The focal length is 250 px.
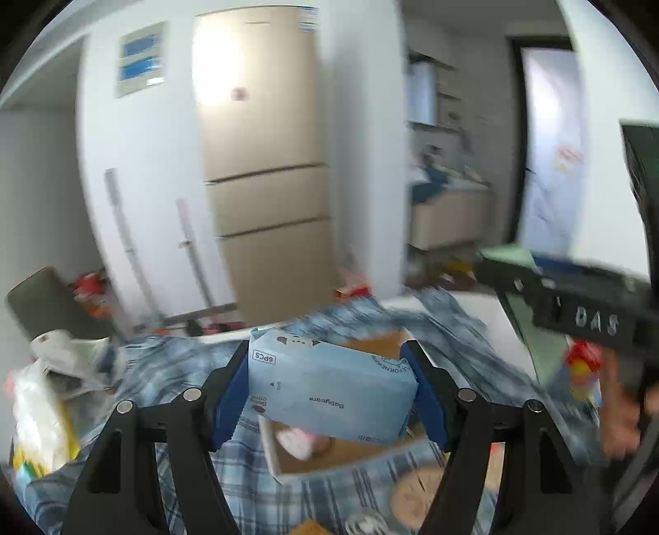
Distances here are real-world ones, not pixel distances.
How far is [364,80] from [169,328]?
6.621ft

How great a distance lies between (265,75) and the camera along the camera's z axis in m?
0.759

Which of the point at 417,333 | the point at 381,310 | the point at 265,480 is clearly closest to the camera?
the point at 265,480

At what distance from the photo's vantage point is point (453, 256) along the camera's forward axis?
226.6 centimetres

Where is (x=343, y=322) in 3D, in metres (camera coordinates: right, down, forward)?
(0.027, 0.085, 0.472)

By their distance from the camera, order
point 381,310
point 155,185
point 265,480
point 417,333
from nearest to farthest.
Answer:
1. point 265,480
2. point 417,333
3. point 381,310
4. point 155,185

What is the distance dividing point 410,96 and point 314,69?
3.915 ft

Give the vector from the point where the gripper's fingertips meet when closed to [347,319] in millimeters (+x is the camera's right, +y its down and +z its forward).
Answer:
(35, 47, 355)

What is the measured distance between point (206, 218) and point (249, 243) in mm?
553

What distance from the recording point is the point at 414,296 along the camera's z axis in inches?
21.72

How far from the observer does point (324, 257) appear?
1.244 meters

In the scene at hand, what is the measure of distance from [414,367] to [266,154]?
1.035 m

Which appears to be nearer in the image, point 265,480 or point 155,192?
point 265,480

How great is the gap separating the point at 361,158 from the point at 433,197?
478 millimetres

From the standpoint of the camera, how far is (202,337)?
1.503 ft

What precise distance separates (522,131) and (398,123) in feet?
3.591

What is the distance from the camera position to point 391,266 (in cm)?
153.8

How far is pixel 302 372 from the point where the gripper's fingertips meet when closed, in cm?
3.5

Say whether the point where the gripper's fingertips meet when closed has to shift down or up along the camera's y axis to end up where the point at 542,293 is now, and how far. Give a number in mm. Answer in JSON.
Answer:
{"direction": "up", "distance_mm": 27}

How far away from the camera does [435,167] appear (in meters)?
1.763

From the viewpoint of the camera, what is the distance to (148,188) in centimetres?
117.2

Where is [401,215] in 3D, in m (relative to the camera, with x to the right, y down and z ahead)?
(0.415, -0.355, 1.386)

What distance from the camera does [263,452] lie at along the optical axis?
259 millimetres

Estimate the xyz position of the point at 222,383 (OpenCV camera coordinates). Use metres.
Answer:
(-0.039, 0.038, 0.080)

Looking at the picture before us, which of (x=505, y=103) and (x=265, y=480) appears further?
(x=505, y=103)

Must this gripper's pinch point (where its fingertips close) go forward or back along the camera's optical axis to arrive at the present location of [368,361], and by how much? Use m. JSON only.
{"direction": "back", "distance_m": 0.028}
